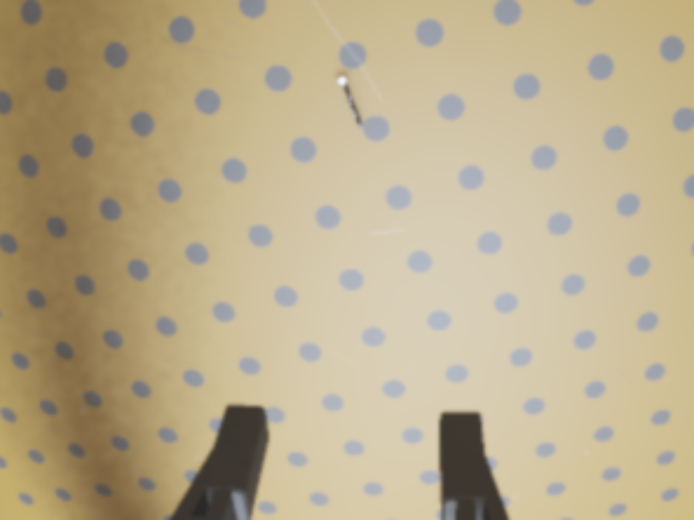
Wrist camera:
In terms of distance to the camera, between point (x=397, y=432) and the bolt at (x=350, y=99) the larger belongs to point (x=397, y=432).
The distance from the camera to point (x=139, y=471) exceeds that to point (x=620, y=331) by 76mm.
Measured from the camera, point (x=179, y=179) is 346mm away.
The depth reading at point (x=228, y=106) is 328mm.
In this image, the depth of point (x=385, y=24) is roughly 304mm.
